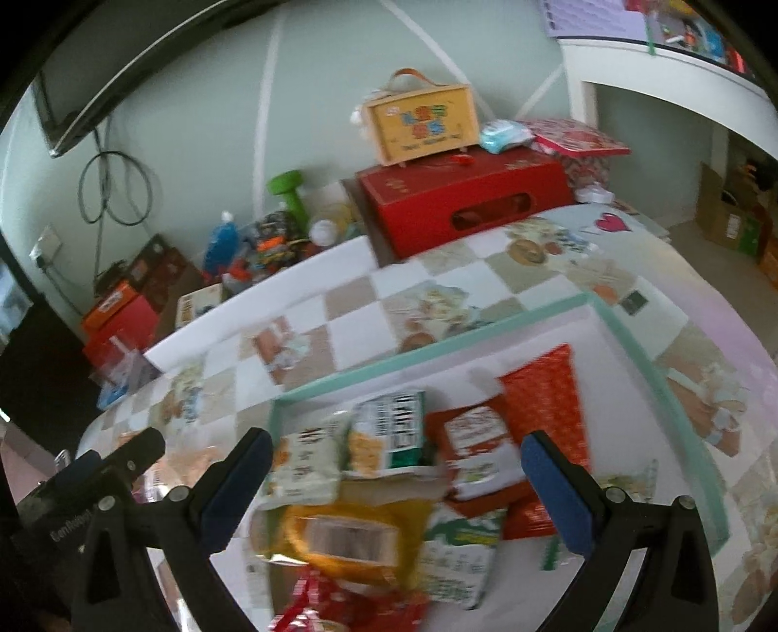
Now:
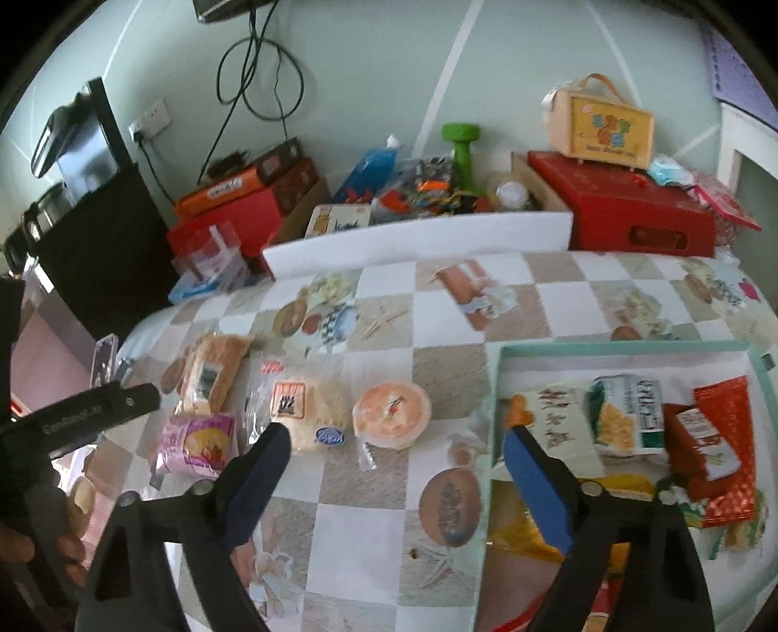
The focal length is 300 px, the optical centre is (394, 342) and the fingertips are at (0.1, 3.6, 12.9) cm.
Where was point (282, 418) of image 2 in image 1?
[157, 486]
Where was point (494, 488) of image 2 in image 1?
[269, 516]
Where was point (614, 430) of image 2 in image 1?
[360, 454]
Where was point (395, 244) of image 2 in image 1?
[231, 319]
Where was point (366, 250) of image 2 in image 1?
[211, 331]
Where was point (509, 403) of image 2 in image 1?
[277, 447]
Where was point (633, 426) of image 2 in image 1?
[382, 447]
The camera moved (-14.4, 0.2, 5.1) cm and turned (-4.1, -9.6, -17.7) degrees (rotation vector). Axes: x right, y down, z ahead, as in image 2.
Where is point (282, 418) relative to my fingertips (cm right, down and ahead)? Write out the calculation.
In image 1: (157, 486)
Lens distortion: too large to triangulate
Estimated depth: about 18.3 cm
Right of the camera: about -7.3 cm
Down from the camera: about 5.0 cm
Offset = (right, down, depth) - fingertips = (-7.3, 5.0, 18.3) - (0.1, 3.6, 12.9) = (-7.4, 1.4, 5.4) cm
Between the fingers? no
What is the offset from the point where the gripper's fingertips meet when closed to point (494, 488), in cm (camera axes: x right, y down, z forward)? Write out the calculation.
In image 1: (269, 516)
Lens distortion: too large to triangulate
Estimated depth: about 14.0 cm
Right of the camera: about 5.3 cm
Down from the camera: about 7.8 cm
Offset = (right, down, depth) - fingertips = (5.3, 7.8, 14.0) - (0.1, 3.6, 12.9) = (5.2, 4.2, 1.1) cm
Between the fingers? no
